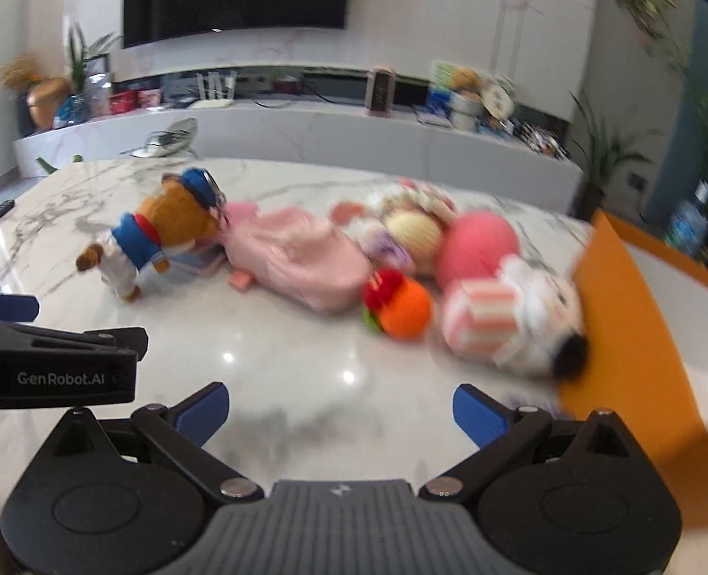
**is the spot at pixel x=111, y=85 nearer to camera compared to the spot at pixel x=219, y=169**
No.

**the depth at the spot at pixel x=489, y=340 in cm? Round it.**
22 cm.

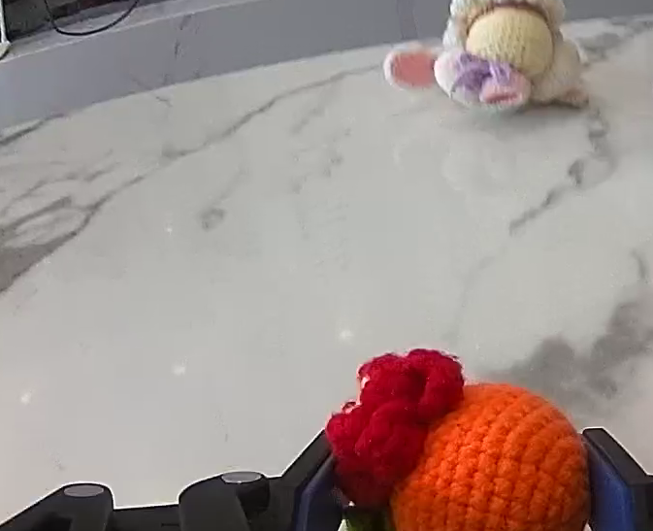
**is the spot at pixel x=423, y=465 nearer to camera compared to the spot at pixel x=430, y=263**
Yes.

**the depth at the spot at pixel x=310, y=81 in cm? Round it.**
53 cm.

